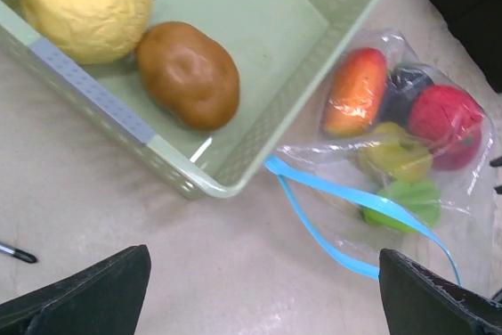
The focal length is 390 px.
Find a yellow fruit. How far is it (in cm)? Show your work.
Location: (398, 156)
Edge pixels: (386, 175), (409, 136)
Size in the image = √((409 - 386)² + (175 - 136)²) = 45 px
True size ≈ 4.6 cm
Distance = focal length × true size / size in the image = 390 × 4.6 / 45 = 39.9 cm
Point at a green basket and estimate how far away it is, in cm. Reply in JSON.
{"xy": [283, 20], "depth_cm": 40.8}
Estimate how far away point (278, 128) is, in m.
0.28
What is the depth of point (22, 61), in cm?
27.1
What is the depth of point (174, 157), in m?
0.24
